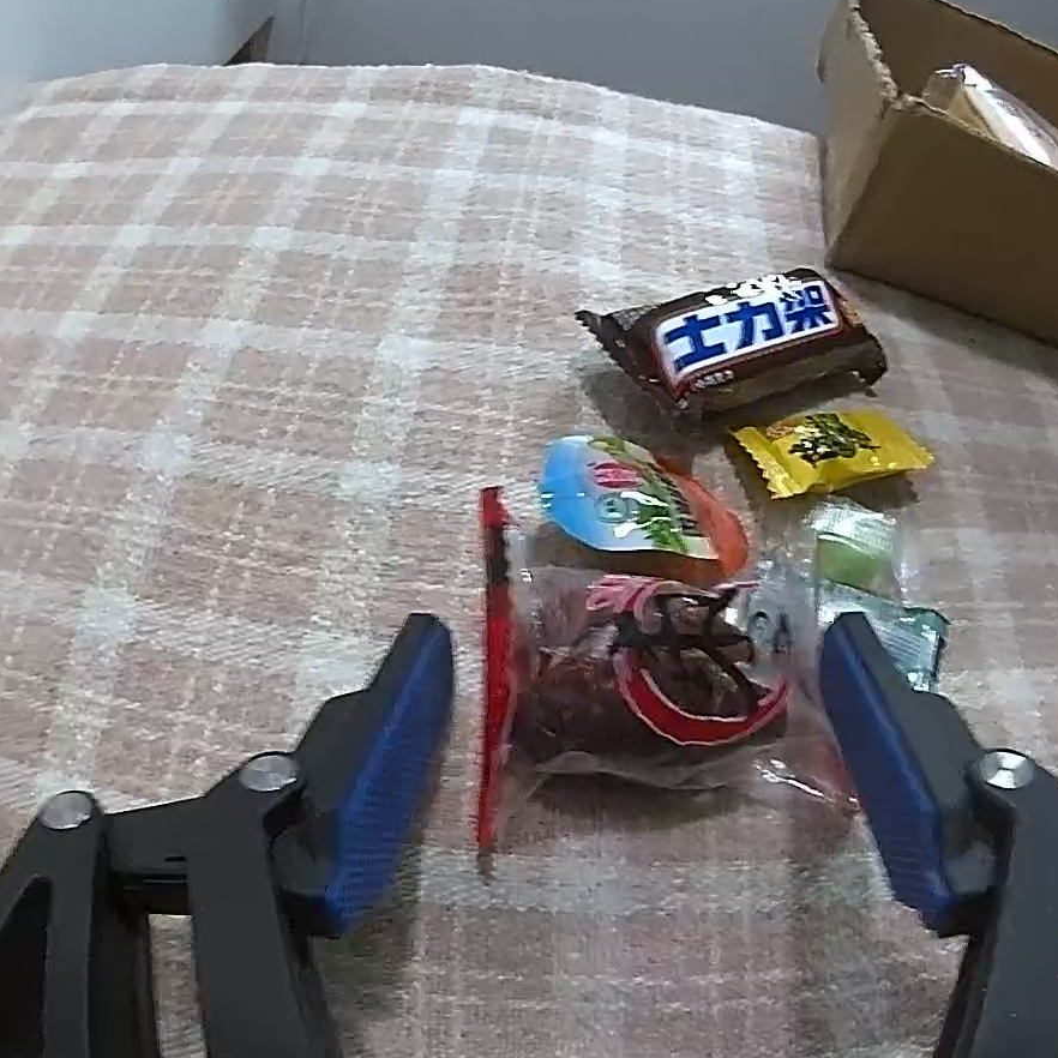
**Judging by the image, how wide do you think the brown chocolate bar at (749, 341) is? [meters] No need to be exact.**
Around 0.03 m.

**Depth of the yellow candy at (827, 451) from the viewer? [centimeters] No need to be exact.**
Around 17 cm.

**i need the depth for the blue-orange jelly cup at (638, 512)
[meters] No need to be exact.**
Around 0.13 m.

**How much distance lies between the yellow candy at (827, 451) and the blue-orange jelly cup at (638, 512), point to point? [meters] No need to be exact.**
Around 0.06 m.

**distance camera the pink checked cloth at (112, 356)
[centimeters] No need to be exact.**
Around 15 cm.

